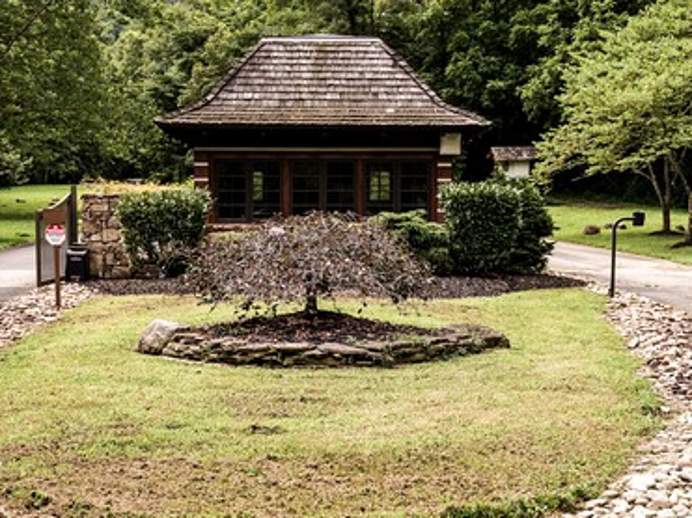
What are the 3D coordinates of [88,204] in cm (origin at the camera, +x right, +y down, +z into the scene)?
(-463, -98, 1690)

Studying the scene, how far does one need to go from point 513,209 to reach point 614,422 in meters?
10.2

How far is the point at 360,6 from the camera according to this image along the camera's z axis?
54.8 meters

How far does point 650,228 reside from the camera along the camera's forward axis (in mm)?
35068

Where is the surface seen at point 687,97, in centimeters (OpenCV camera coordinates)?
(1033, -487, 2884)

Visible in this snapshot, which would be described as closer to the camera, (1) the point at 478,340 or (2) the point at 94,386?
(2) the point at 94,386

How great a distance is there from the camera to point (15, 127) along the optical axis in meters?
38.8

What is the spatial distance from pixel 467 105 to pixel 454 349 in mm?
43251

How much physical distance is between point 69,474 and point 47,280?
36.8ft

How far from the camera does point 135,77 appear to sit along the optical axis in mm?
64488

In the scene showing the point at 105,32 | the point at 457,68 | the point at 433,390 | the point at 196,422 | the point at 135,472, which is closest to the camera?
the point at 135,472

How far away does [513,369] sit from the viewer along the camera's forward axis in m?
9.49

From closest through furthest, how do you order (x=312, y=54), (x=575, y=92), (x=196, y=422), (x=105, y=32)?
(x=196, y=422) < (x=312, y=54) < (x=575, y=92) < (x=105, y=32)

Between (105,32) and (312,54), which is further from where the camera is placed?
(105,32)

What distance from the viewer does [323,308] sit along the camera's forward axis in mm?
12910

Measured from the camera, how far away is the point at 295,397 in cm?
825

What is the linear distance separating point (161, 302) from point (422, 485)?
8.88 metres

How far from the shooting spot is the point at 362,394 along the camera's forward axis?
845 centimetres

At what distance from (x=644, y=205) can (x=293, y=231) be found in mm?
35787

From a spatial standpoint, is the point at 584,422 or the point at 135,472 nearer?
the point at 135,472

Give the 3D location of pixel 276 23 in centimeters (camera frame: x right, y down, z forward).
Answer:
(-424, -1442, 5813)

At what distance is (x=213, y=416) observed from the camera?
7489 millimetres

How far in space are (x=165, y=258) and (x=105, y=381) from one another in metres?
7.94
